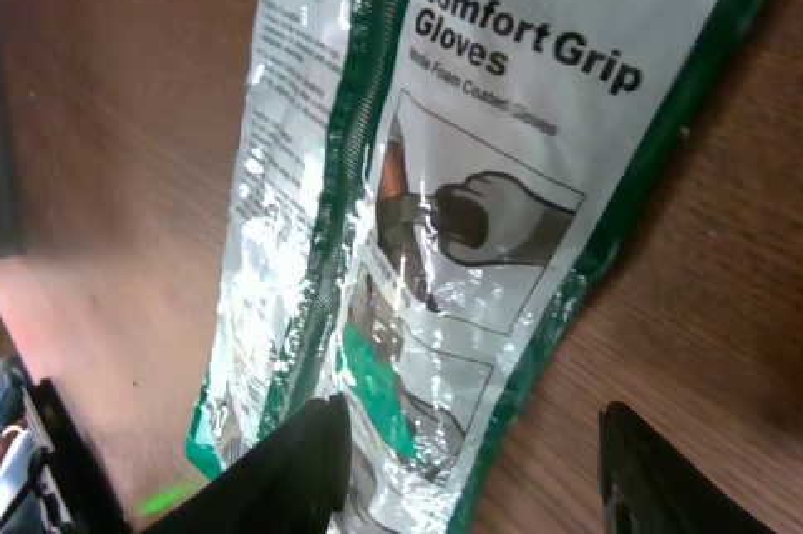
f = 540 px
What vertical offset, in the gripper frame, lies between the packet at (485, 68) and the gripper's approach axis in cm? Round it.
6cm up
Along the approach axis only, how far from the fingertips to the packet at (485, 68) in cm? Round it.
roughly 4cm
